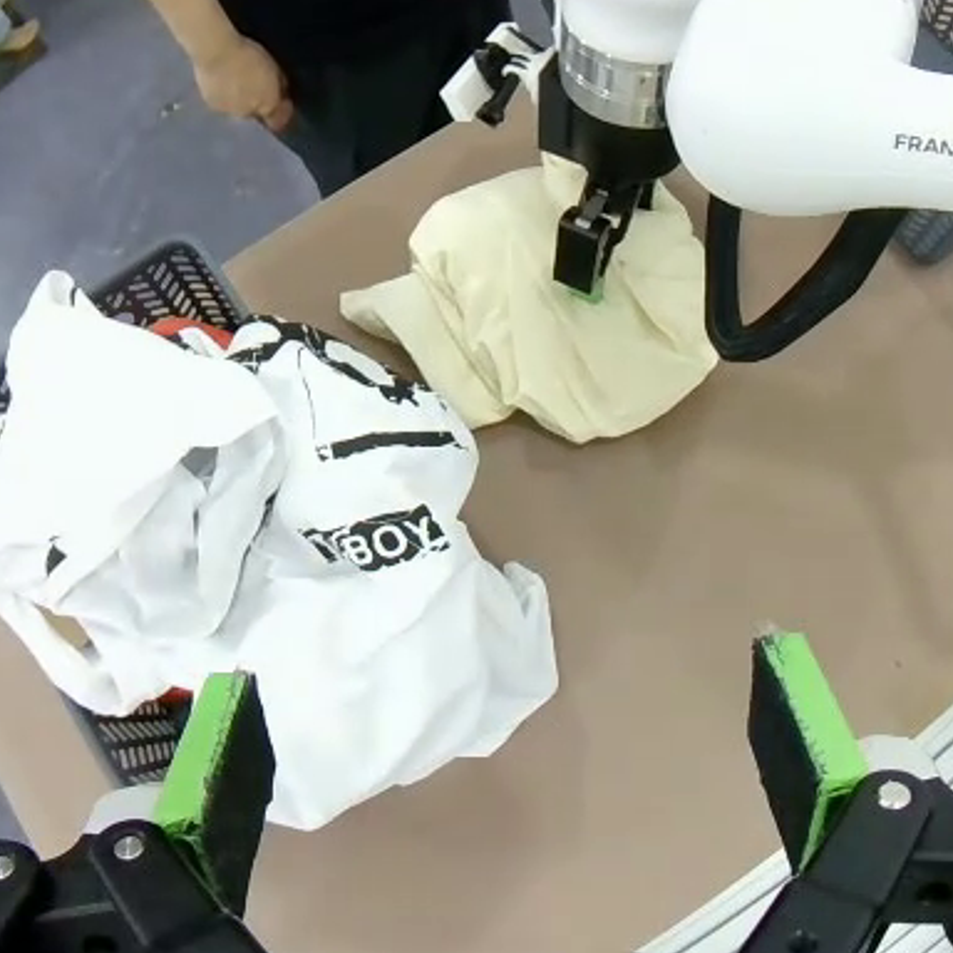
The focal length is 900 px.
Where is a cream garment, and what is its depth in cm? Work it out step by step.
Position in the image: (547, 313)
Edges: (448, 196), (665, 414)
Size in the image = sqrt((665 - 448)^2 + (414 - 196)^2) = 308 px
Real size ≈ 21.5 cm
Depth = focal length * real size / size in the image = 900 * 21.5 / 308 = 62.8 cm
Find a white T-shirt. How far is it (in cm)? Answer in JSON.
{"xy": [261, 547], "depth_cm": 46.5}
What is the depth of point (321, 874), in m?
0.545
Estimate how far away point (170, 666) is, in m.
0.447
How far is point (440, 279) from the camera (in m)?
0.617
